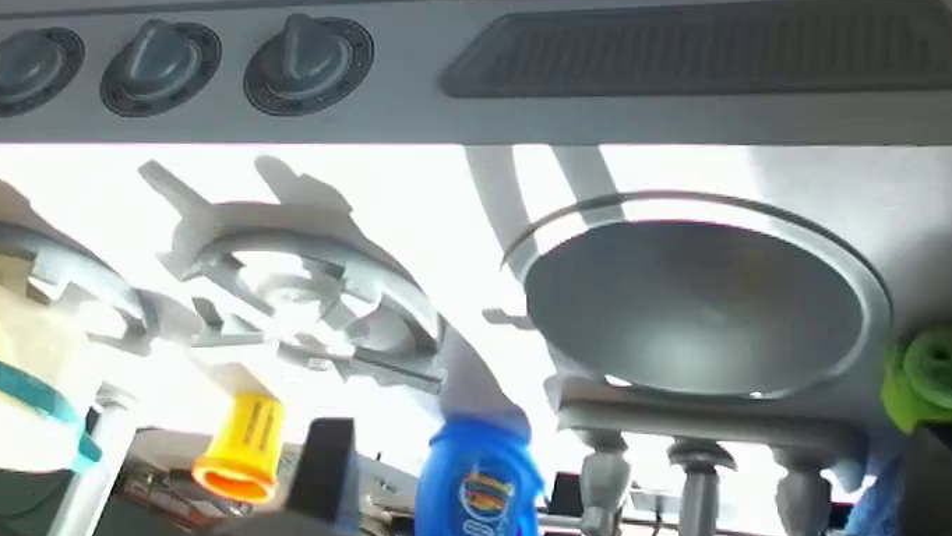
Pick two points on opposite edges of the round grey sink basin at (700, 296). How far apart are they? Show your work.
Physical size: about 15.0 cm
Edges: (525, 291), (888, 302)
Size in the image = sqrt((888 - 525)^2 + (302 - 291)^2) = 363 px
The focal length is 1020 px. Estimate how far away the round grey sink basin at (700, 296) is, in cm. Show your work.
Distance from the camera = focal length * physical size / size in the image = 1020 * 15.0 / 363 = 42.1 cm
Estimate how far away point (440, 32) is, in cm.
43.1
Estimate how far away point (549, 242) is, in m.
0.426
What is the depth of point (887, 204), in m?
0.362
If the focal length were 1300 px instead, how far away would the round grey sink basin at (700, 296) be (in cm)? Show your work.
Distance from the camera = focal length * physical size / size in the image = 1300 * 15.0 / 363 = 53.7 cm
